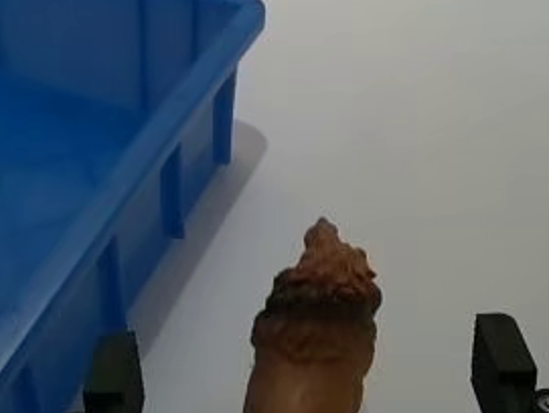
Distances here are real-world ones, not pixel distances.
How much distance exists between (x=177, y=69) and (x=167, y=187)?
0.073 m

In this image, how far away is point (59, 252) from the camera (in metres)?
0.212

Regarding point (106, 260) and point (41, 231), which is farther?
point (41, 231)

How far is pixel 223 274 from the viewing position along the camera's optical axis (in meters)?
0.306

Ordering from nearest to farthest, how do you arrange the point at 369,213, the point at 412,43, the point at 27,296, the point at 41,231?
the point at 27,296 < the point at 41,231 < the point at 369,213 < the point at 412,43

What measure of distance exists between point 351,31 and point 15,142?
19.1 centimetres

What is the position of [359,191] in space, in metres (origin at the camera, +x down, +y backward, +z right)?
(-0.007, -0.345, 0.037)

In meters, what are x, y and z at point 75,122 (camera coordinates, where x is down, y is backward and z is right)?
(-0.037, -0.351, -0.088)

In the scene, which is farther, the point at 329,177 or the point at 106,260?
the point at 329,177

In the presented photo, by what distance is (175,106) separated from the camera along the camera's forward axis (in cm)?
25.7

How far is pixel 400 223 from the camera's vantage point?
1.093 feet

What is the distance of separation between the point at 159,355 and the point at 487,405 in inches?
5.40

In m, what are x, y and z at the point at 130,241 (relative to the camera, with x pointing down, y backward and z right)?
(0.011, -0.264, -0.047)

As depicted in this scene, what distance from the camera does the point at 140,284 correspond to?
0.291 m

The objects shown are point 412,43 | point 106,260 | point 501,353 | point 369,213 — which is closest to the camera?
point 501,353

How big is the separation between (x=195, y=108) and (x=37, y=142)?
11.0 centimetres

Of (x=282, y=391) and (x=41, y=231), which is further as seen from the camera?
(x=41, y=231)

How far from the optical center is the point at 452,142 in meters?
0.374

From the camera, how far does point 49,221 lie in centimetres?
31.1

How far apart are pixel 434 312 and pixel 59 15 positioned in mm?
198

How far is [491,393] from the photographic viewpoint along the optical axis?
6.48 inches

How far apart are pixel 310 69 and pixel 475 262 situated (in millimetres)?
138

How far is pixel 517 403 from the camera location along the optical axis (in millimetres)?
157
